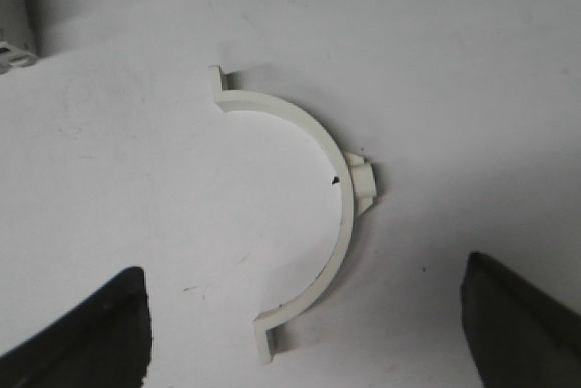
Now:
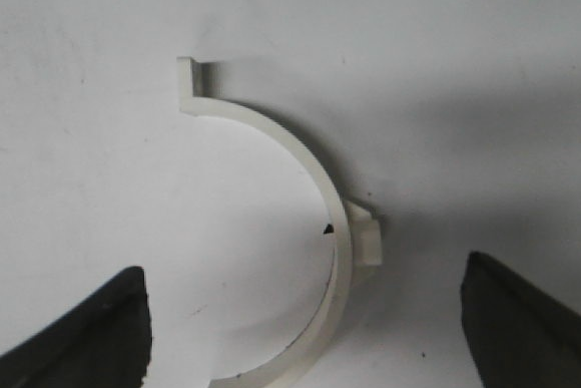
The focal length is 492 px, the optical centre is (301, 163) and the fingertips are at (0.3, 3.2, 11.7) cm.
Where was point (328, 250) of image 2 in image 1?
[336, 197]
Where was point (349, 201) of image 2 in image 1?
[346, 152]
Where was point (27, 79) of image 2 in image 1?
[104, 105]
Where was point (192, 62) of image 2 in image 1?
[220, 70]
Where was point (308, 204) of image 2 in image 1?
[317, 164]
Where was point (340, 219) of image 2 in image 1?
[341, 168]
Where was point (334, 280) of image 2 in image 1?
[343, 217]
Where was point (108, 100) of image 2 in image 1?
[163, 111]
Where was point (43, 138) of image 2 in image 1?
[118, 145]
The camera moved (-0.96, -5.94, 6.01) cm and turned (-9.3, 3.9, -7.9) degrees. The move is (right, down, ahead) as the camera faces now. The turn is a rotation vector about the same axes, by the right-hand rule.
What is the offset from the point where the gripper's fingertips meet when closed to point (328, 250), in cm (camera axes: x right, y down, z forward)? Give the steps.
Same point in image 1: (336, 197)
Lens distortion: small
Corrected for the turn = (336, 197) rotated by (9.3, -3.9, 7.9) degrees = (303, 119)
Shift in y = 119 - 250 = -131 px
Pixels from centre = 119 - 163 = -44 px
Depth = (focal length * move down - pixels from centre * move ahead) / shift = (492 * (-5.94) - (-44) * 6.01) / (-131) = (-2922.48 - (-264.44)) / (-131) = -2658.04 / (-131) = 20.3 cm
Right of the camera = (x - centre x) * depth / focal length = (328 - 301) * 20.3 / 492 = 1.1 cm
Down from the camera = (y - centre y) * depth / focal length = (250 - 163) * 20.3 / 492 = 3.6 cm
From the fingertips = (right, down, depth) - fingertips = (1.1, 3.6, 20.3) - (0.3, 3.2, 11.7) = (0.8, 0.4, 8.6) cm
Between the fingers? no
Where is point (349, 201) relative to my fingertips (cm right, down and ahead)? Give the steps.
Same point in image 1: (346, 152)
Lens distortion: small
Corrected for the turn = (346, 152) rotated by (9.3, -3.9, 7.9) degrees = (320, 76)
Shift in y = 76 - 201 = -125 px
Pixels from centre = 76 - 163 = -87 px
Depth = (focal length * move down - pixels from centre * move ahead) / shift = (492 * (-5.94) - (-87) * 6.01) / (-125) = (-2922.48 - (-522.87)) / (-125) = -2399.61 / (-125) = 19.2 cm
Right of the camera = (x - centre x) * depth / focal length = (349 - 301) * 19.2 / 492 = 1.9 cm
Down from the camera = (y - centre y) * depth / focal length = (201 - 163) * 19.2 / 492 = 1.5 cm
From the fingertips = (right, down, depth) - fingertips = (1.9, 1.5, 19.2) - (0.3, 3.2, 11.7) = (1.6, -1.7, 7.5) cm
Between the fingers? no
